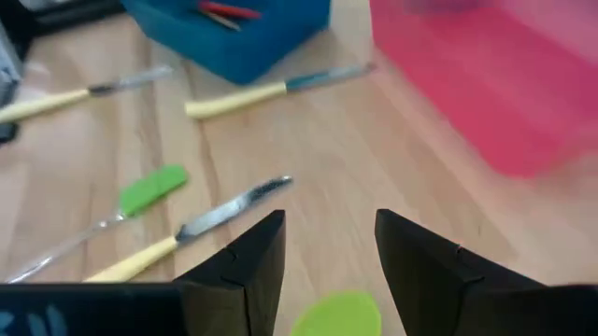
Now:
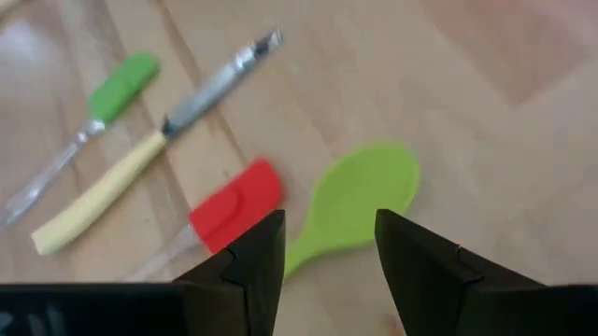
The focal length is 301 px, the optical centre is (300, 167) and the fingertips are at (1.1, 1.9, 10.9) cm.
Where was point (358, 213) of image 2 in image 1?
out of view
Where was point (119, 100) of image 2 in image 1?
[146, 200]
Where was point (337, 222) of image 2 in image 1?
out of view
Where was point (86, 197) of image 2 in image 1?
[92, 279]
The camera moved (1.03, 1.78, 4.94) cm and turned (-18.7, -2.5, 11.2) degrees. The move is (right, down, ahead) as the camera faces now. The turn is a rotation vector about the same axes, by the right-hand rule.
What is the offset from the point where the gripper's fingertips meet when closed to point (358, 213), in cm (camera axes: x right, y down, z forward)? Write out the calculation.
In image 1: out of view, so can't triangulate
Depth by eye ≈ 14.8 cm
Right of the camera = (x - centre x) · depth / focal length = (358 - 300) · 14.8 / 301 = 2.9 cm
Down from the camera = (y - centre y) · depth / focal length = (213 - 167) · 14.8 / 301 = 2.3 cm
Offset = (right, down, depth) - fingertips = (2.9, 2.3, 14.8) - (1.1, 1.9, 10.9) = (1.8, 0.4, 3.9) cm
Would closing now pinch that exact spot? no
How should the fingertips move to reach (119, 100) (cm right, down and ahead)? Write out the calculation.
In image 1: (146, 200)
Lens distortion: small
Without the rotation = (146, 200) rotated by (18.7, 2.5, -11.2) degrees = (162, 130)
Shift in x = 162 - 119 = 43 px
Pixels from centre = 162 - 300 = -138 px
Depth = (focal length · move right - pixels from centre · move ahead) / shift = (301 · 1.03 - (-138) · 4.94) / 43 = (310.03 - (-681.72)) / 43 = 991.75 / 43 = 23.1 cm
Right of the camera ≈ -14.1 cm
Down from the camera ≈ -5.2 cm
Offset = (right, down, depth) - fingertips = (-14.1, -5.2, 23.1) - (1.1, 1.9, 10.9) = (-15.2, -7.1, 12.2) cm
Would closing now pinch that exact spot? no
